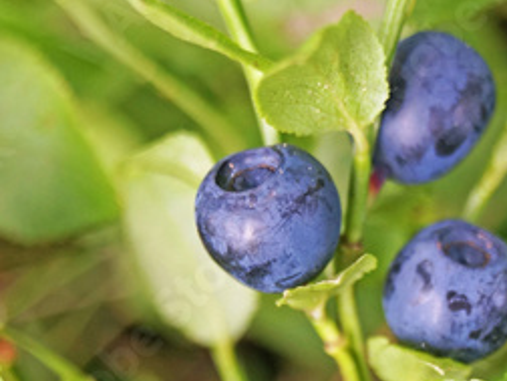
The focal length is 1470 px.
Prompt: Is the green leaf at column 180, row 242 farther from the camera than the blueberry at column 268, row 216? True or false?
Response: true

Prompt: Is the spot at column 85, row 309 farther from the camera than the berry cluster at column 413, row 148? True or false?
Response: true

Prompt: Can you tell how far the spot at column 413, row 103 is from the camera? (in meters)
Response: 0.085 m

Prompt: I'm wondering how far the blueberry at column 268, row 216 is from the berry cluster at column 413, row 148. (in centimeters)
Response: 1.3 cm

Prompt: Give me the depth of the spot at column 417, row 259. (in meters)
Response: 0.085 m

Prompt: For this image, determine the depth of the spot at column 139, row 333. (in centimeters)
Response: 12.6 cm

